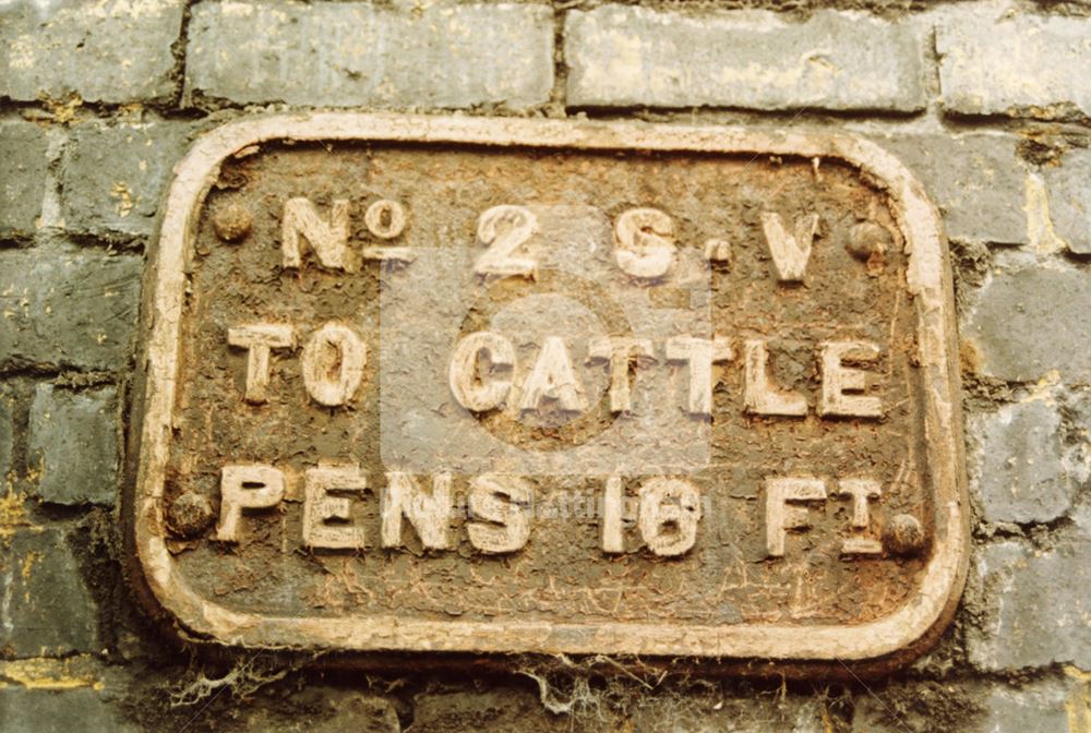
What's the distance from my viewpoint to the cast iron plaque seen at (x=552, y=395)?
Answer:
82.4 cm
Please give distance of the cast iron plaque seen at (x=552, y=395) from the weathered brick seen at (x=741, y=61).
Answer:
24.6 cm
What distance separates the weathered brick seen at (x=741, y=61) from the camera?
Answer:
88.4 cm
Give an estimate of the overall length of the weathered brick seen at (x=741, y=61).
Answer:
22.4 cm
